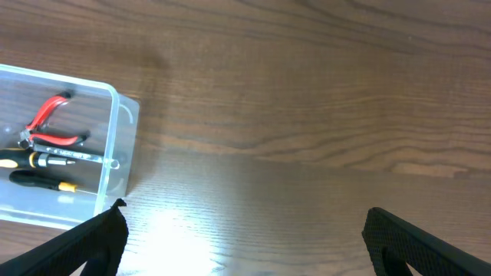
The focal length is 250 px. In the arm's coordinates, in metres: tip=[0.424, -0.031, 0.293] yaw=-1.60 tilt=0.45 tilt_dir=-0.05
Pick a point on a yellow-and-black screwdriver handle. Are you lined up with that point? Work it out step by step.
Yellow-and-black screwdriver handle: at (18, 158)
Spot straight below the gripper: (242, 162)
Gap right in the image ~ -0.346 m
Gap up in the image ~ 0.005 m
Image right, in the arm's axes = (cos(yaw), sin(yaw)) = (cos(-1.60), sin(-1.60)) = (-0.029, -1.000)
Image up, in the arm's axes = (-sin(yaw), cos(yaw)) = (1.000, -0.029)
Move = gap right * image right + gap up * image up = -0.346 * (-0.029, -1.000) + 0.005 * (1.000, -0.029) = (0.015, 0.346) m
Goal = tip + move = (0.424, -0.031) + (0.015, 0.346) = (0.439, 0.315) m
Distance to move = sqrt(0.015**2 + 0.346**2) = 0.346 m
Lined up (within 0.02 m)? 0.346 >= 0.02, so no
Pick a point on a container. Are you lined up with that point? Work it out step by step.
Container: at (100, 113)
Spot straight below the gripper: (242, 162)
Gap right in the image ~ -0.230 m
Gap up in the image ~ 0.076 m
Image right, in the arm's axes = (cos(yaw), sin(yaw)) = (cos(-1.60), sin(-1.60)) = (-0.029, -1.000)
Image up, in the arm's axes = (-sin(yaw), cos(yaw)) = (1.000, -0.029)
Move = gap right * image right + gap up * image up = -0.230 * (-0.029, -1.000) + 0.076 * (1.000, -0.029) = (0.083, 0.228) m
Goal = tip + move = (0.424, -0.031) + (0.083, 0.228) = (0.507, 0.197) m
Distance to move = sqrt(0.083**2 + 0.228**2) = 0.243 m
Lined up (within 0.02 m)? 0.243 >= 0.02, so no
